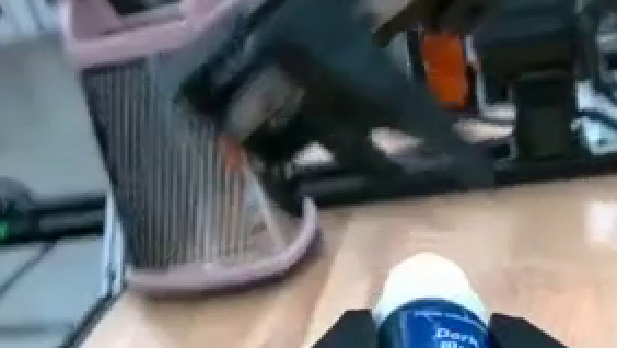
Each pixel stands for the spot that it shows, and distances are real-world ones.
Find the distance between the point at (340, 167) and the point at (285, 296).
0.175 m
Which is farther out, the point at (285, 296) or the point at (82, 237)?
the point at (82, 237)
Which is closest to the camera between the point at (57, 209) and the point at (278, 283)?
the point at (278, 283)
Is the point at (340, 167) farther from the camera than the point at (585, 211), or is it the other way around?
the point at (340, 167)
